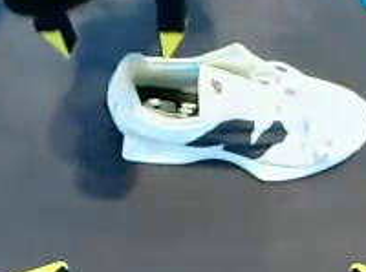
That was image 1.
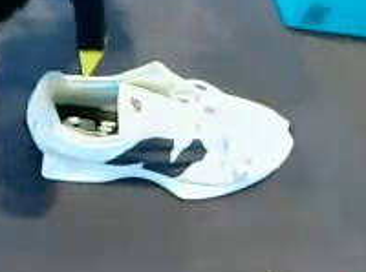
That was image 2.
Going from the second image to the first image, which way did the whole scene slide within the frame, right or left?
right
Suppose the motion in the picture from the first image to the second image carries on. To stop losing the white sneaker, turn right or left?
left
